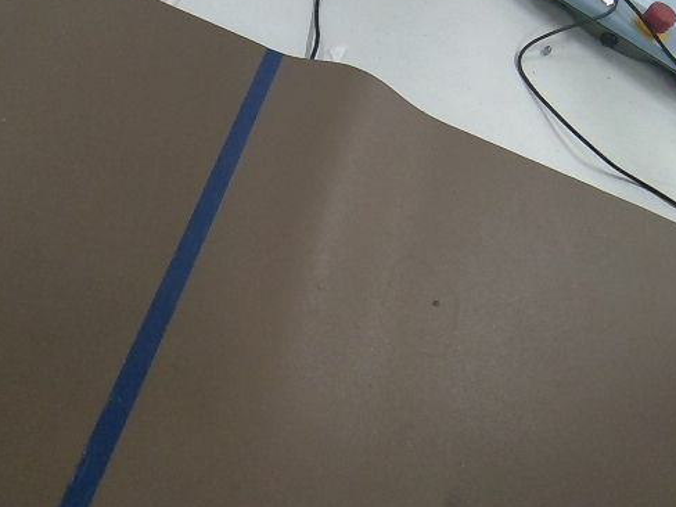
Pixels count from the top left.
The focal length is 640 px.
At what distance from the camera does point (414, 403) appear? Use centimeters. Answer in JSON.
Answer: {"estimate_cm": 29.0}
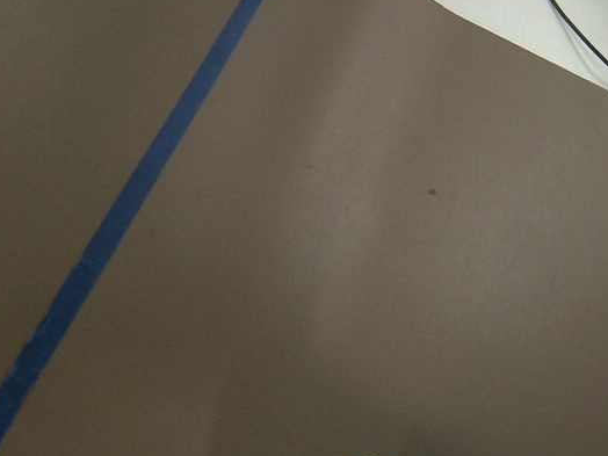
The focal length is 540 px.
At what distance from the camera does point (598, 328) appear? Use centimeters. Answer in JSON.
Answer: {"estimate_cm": 25.2}
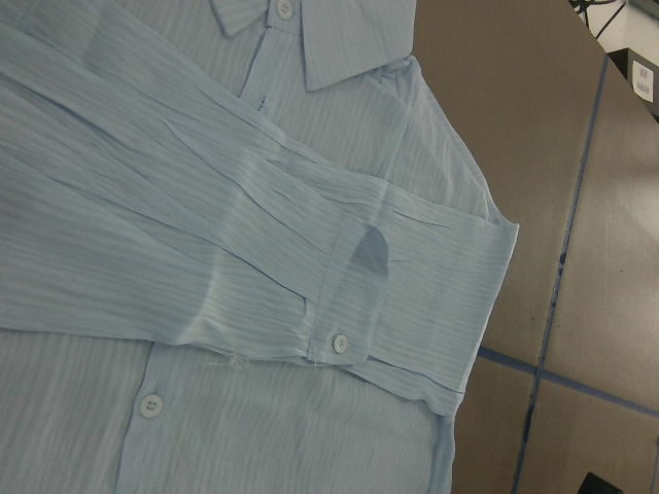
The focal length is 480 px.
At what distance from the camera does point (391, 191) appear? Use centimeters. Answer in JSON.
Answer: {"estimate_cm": 37.6}
